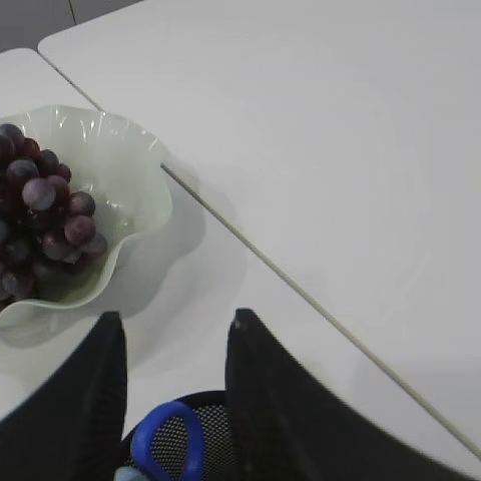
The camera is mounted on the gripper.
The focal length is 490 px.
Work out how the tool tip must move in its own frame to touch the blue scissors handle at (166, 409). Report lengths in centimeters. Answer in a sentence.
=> 0.2 cm left, 5.7 cm down and 3.0 cm forward to get there.
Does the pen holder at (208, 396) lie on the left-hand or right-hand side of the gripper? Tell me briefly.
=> Should be right.
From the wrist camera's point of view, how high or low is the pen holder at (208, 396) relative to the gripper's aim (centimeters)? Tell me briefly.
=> 5.8 cm down.
